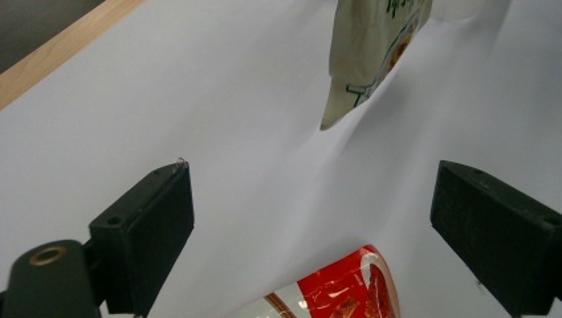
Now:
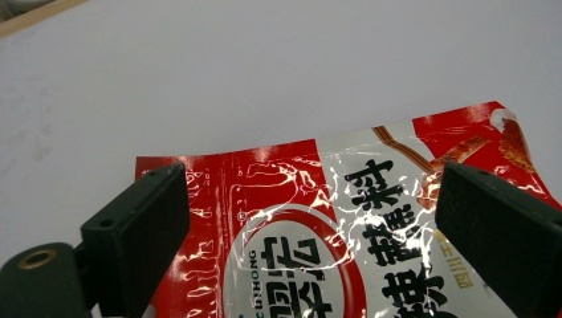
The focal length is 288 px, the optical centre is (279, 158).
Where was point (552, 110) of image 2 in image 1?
[411, 227]
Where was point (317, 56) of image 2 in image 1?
[208, 198]
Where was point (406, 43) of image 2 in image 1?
[289, 165]
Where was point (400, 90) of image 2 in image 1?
[289, 229]
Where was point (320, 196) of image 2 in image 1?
out of view
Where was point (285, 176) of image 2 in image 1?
out of view
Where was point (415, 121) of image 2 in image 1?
[300, 282]
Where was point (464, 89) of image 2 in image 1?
[343, 216]
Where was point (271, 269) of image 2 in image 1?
out of view
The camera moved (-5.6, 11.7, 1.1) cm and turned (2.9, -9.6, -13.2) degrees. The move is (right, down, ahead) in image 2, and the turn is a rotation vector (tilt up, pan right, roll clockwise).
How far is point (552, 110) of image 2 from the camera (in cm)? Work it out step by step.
Match in image 1: (411, 227)
Lens distortion: small
Corrected for the turn = (411, 227) rotated by (-2.9, 9.6, 13.2) degrees = (453, 287)
Parallax in y = 287 − 110 = 177 px
Pixels from centre = 287 − 158 = 129 px
Depth = (focal length × move down − pixels from centre × move ahead) / parallax = (288 × 11.7 − 129 × 1.1) / 177 = (3369.6 − 141.9) / 177 = 3227.7 / 177 = 18.2 cm
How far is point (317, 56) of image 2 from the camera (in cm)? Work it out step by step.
Match in image 1: (208, 198)
Lens distortion: small
Corrected for the turn = (208, 198) rotated by (-2.9, 9.6, 13.2) degrees = (248, 200)
Parallax in y = 200 − 56 = 144 px
Pixels from centre = 200 − 158 = 42 px
Depth = (focal length × move down − pixels from centre × move ahead) / parallax = (288 × 11.7 − 42 × 1.1) / 144 = (3369.6 − 46.2) / 144 = 3323.4 / 144 = 23.1 cm
